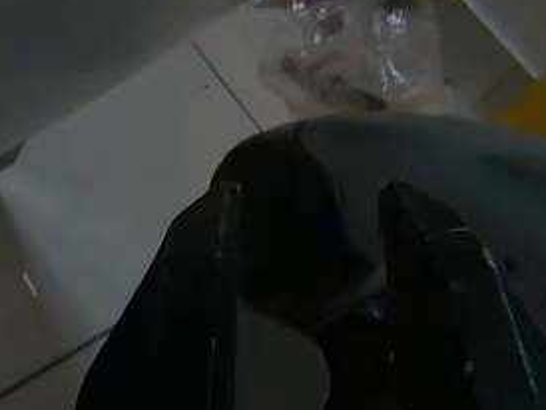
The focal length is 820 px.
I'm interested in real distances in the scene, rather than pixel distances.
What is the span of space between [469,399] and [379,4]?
90.1 cm

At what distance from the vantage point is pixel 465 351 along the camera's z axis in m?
0.077

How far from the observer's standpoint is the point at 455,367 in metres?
0.078

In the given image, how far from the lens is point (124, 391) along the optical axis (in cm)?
7.5

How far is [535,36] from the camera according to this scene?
99.2 centimetres

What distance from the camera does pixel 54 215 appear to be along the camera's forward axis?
2.211ft

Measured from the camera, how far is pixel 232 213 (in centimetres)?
10.2

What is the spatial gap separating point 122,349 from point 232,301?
1.2 centimetres

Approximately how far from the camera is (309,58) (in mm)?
914

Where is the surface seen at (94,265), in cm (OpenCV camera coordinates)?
(-14.6, 4.9, 66.9)

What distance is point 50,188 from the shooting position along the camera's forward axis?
68.5 centimetres

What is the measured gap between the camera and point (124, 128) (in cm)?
76.2

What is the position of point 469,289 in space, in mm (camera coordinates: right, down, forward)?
(20, 8, 83)

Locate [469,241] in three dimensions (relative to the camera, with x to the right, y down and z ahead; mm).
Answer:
(22, 4, 91)
